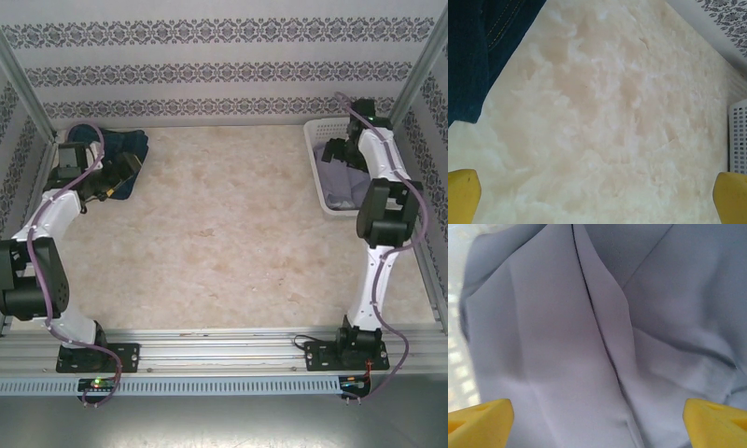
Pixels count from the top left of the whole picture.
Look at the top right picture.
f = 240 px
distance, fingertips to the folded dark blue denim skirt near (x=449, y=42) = 109 millimetres
